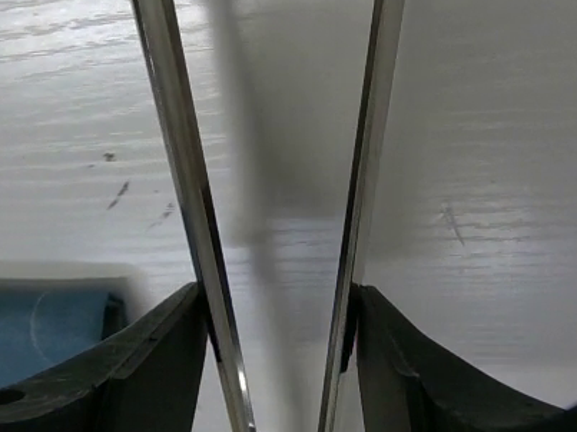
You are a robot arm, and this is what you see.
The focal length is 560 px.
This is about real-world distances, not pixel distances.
The vector from the spot at <179, 145> to the spot at <537, 259> has a length of 102 mm.
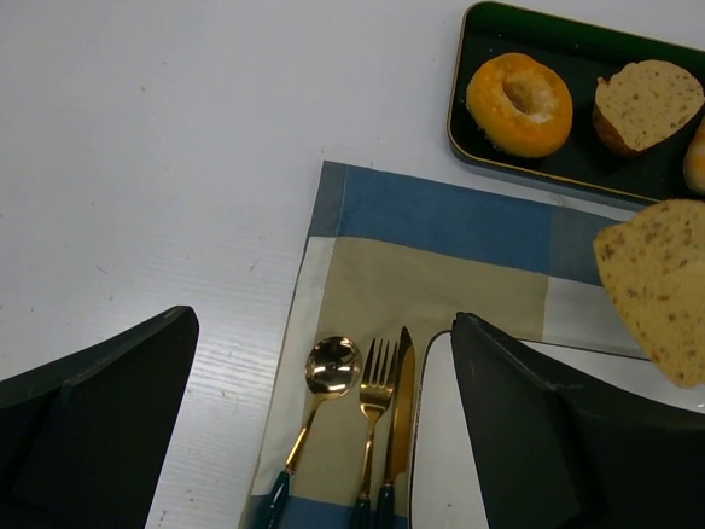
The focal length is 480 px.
The vector from the spot at <415, 306> to the spot at <475, 211> has a length of 96 mm.
